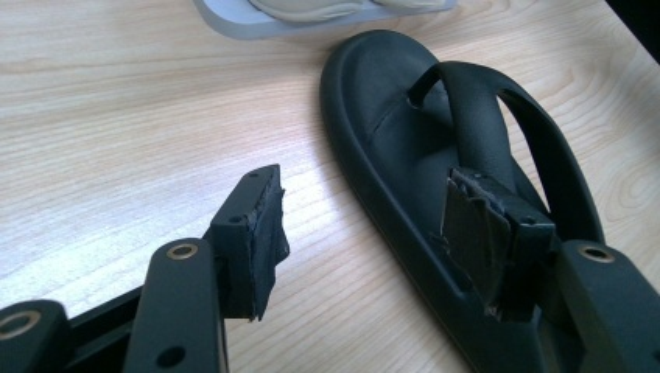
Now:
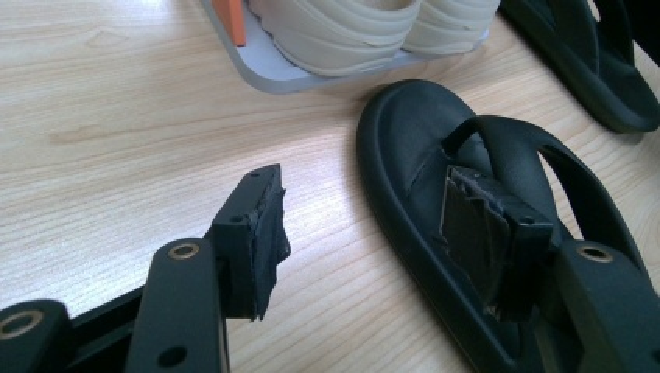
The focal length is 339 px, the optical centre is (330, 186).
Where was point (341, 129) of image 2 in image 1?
[306, 77]
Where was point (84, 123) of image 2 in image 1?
[32, 55]
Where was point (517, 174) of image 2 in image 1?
[474, 114]
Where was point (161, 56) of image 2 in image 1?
out of view
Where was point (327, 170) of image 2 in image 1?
[290, 115]
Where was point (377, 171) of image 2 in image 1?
[338, 115]
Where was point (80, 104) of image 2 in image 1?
[27, 36]
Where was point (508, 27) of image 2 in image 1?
out of view
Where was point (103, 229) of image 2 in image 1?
[52, 159]
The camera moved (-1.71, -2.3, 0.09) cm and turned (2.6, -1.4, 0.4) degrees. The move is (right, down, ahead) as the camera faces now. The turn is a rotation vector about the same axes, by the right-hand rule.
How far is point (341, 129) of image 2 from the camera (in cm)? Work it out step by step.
Same point in image 1: (306, 77)
Lens distortion: small
Without the rotation = (306, 77) rotated by (-2.6, 1.4, -0.4) degrees = (314, 94)
Parallax in y = 94 - 129 = -35 px
Pixels from centre = 94 - 186 = -92 px
Depth = (focal length * move down - pixels from centre * move ahead) / parallax = (339 * (-2.3) - (-92) * 0.09) / (-35) = (-779.7 - (-8.28)) / (-35) = -771.42 / (-35) = 22.0 cm
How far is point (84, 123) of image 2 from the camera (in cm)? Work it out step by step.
Same point in image 1: (32, 55)
Lens distortion: small
Without the rotation = (32, 55) rotated by (-2.6, 1.4, -0.4) degrees = (50, 77)
Parallax in y = 77 - 123 = -46 px
Pixels from centre = 77 - 186 = -109 px
Depth = (focal length * move down - pixels from centre * move ahead) / parallax = (339 * (-2.3) - (-109) * 0.09) / (-46) = (-779.7 - (-9.81)) / (-46) = -769.89 / (-46) = 16.7 cm
